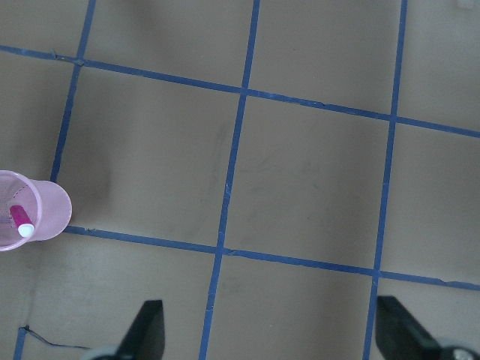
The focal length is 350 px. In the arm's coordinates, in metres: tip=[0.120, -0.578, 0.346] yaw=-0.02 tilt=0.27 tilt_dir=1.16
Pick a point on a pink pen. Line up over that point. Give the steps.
Pink pen: pixel (20, 217)
Where the gripper would land: (227, 253)
Offset right in the image ≈ -0.242 m
Offset up in the image ≈ 0.052 m
Image right, in the arm's axes = (cos(yaw), sin(yaw)) = (cos(-0.02), sin(-0.02)) = (1.000, -0.020)
Image up, in the arm's axes = (-sin(yaw), cos(yaw)) = (0.020, 1.000)
Move = offset right * image right + offset up * image up = -0.242 * (1.000, -0.020) + 0.052 * (0.020, 1.000) = (-0.241, 0.057) m
New position = tip + move = (0.120, -0.578) + (-0.241, 0.057) = (-0.121, -0.521) m
Length of the move = sqrt((-0.241)^2 + 0.057^2) = 0.248 m
Lined up before the move (within 0.02 m)? 0.248 >= 0.02, so no
